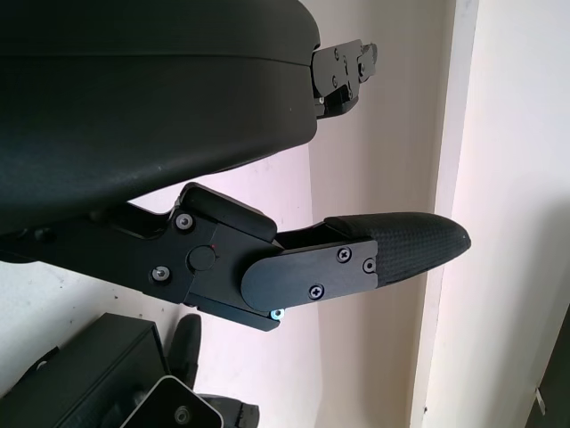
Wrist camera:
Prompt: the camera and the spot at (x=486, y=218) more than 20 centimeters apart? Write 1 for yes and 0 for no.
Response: 1

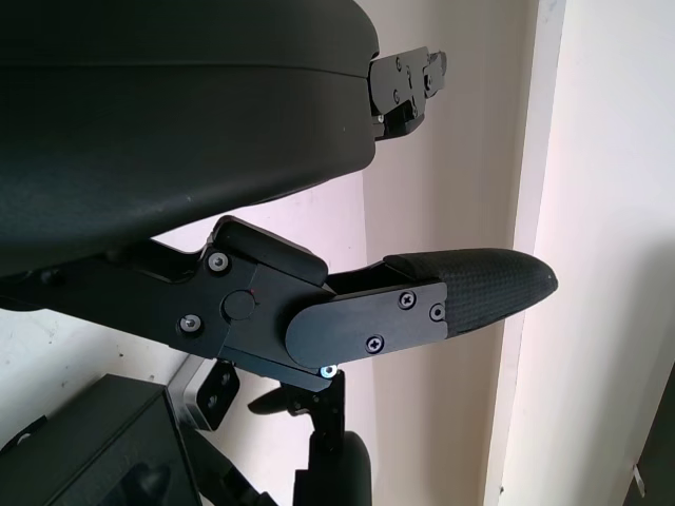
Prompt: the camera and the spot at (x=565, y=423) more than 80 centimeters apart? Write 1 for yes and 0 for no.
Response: 0

